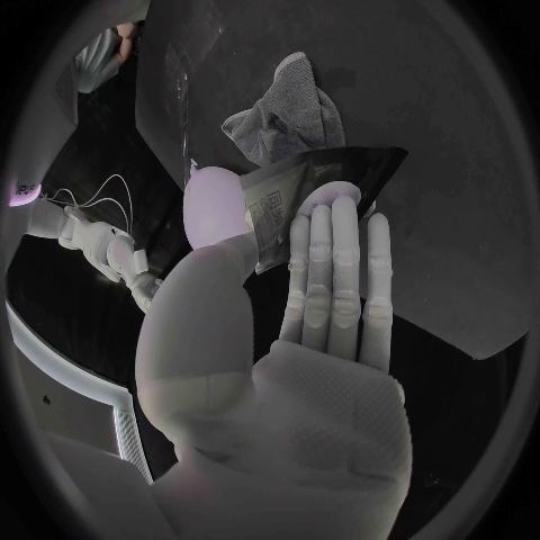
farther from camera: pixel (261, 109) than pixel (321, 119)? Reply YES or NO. YES
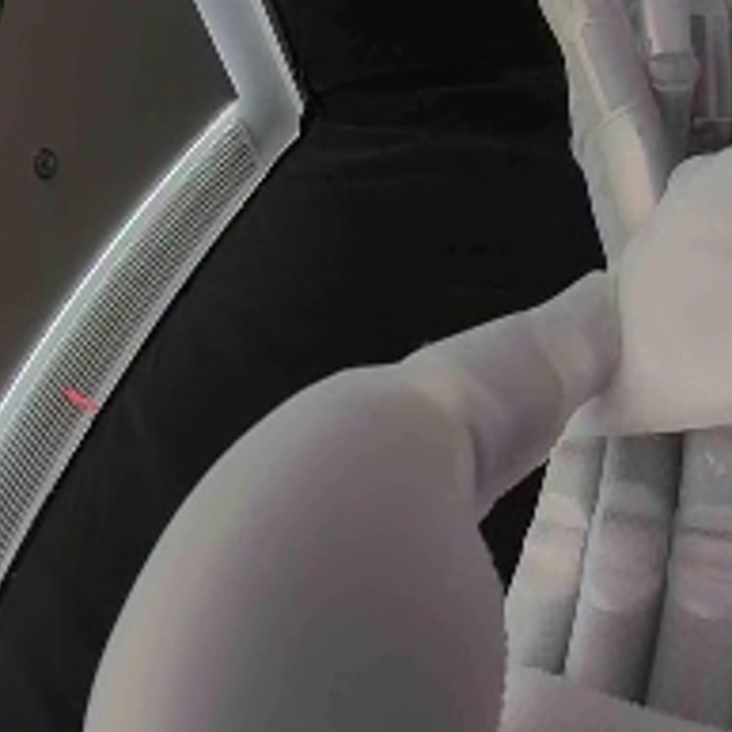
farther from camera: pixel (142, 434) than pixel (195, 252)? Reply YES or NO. NO
